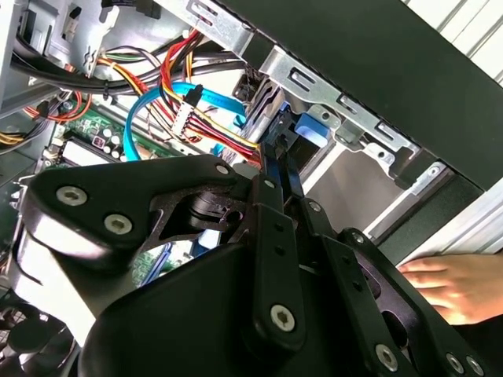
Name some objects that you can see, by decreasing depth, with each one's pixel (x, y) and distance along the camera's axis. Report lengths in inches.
green circuit board: [145, 261]; 15.7 in
blue flat cable: [165, 254]; 15.3 in
black cooling fan: [34, 343]; 12.6 in
green circuit board: [99, 131]; 12.2 in
black cable: [89, 86]; 9.4 in
black cable: [225, 55]; 8.5 in
black cable: [26, 60]; 7.6 in
blue flat cable: [218, 100]; 7.6 in
white cable connector: [185, 110]; 5.6 in

